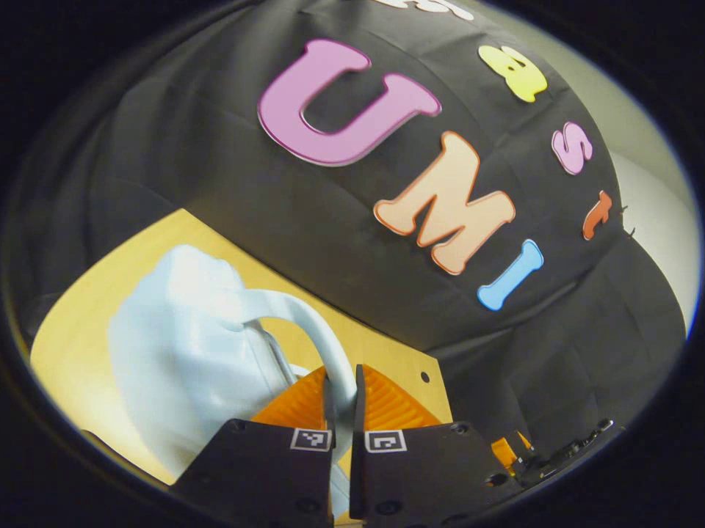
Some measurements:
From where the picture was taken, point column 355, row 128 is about 16 in away.
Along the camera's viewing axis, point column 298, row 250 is 24 in out.
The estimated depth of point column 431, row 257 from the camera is 23 in.
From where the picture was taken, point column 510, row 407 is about 24 in away.
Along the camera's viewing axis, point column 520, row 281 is 25 in out.
